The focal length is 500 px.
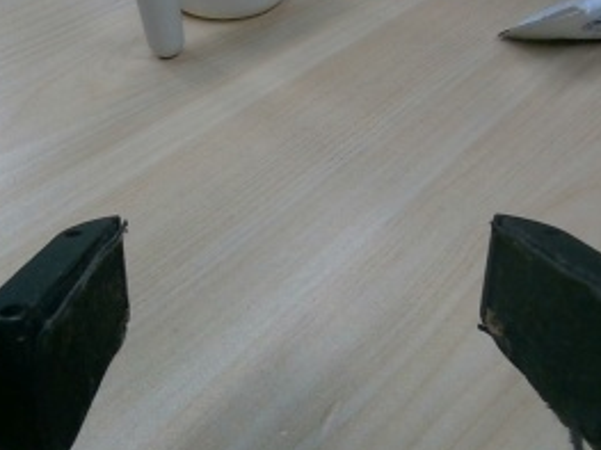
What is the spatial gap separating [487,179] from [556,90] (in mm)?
71

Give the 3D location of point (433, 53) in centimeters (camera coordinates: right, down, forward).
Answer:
(6.4, -8.3, 24.1)

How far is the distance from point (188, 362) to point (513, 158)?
0.143m

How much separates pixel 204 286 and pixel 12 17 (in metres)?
0.201

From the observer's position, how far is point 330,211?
18.0cm

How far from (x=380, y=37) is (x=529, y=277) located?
0.192 meters

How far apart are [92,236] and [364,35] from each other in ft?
0.664

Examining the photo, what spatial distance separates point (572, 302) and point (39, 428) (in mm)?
78

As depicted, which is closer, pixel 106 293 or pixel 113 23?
pixel 106 293

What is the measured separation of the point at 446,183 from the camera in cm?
19.0

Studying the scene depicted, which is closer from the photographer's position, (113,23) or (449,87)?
(449,87)

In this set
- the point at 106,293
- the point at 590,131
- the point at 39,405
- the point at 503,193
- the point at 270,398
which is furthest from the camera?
the point at 590,131

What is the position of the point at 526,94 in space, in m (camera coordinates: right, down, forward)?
(0.100, -0.058, 0.223)

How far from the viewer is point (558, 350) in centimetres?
8.0

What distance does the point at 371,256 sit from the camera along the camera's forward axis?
169 mm

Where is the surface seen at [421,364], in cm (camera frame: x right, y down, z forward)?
(3.5, 4.0, 14.7)

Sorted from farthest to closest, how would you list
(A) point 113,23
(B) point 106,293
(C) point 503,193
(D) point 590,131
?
(A) point 113,23 > (D) point 590,131 > (C) point 503,193 > (B) point 106,293

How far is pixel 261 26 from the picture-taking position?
250mm

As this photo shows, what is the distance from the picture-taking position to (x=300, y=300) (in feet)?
0.517

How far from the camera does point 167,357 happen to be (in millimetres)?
143

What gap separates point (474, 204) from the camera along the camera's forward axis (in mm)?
184

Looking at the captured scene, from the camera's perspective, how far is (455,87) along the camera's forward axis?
225 millimetres

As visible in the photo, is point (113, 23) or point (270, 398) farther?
point (113, 23)
